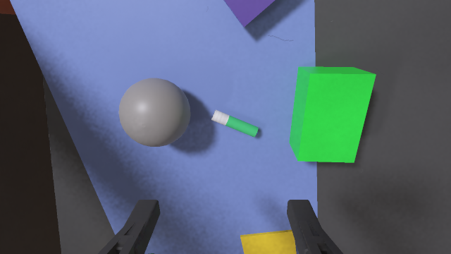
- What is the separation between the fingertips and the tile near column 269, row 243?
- 203 mm
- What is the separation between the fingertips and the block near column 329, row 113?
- 118 mm
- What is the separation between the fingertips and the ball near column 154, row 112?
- 89 mm
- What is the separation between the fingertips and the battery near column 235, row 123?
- 111 mm
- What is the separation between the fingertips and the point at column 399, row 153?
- 210 mm
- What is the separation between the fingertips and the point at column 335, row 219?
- 210 mm
